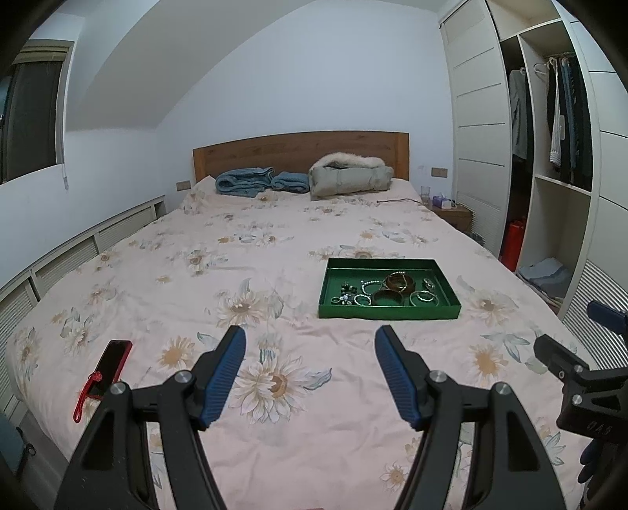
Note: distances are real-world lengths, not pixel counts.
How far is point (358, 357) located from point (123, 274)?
0.83 meters

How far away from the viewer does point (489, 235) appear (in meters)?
1.40

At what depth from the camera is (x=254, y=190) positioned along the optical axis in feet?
5.25

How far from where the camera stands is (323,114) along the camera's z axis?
1687mm

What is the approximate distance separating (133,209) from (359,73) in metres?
2.24

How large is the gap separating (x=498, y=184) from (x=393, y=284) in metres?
1.40

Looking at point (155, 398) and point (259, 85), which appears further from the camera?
point (259, 85)

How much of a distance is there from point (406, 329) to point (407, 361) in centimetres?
37.3

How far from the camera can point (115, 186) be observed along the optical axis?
1395mm

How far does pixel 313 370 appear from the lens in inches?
14.10

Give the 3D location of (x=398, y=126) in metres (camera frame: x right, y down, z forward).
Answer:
(0.725, -1.147, 1.679)

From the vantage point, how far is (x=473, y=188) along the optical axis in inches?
60.88

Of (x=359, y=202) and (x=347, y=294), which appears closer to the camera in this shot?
(x=347, y=294)

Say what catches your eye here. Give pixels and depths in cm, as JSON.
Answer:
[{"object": "red phone", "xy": [114, 363], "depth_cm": 33.6}]

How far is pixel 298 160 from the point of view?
5.994 ft

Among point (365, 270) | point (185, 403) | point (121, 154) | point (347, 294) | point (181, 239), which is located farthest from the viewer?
point (121, 154)

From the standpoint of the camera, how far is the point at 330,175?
144.9cm

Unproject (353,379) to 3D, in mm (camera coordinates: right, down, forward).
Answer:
(65, 176, 335)
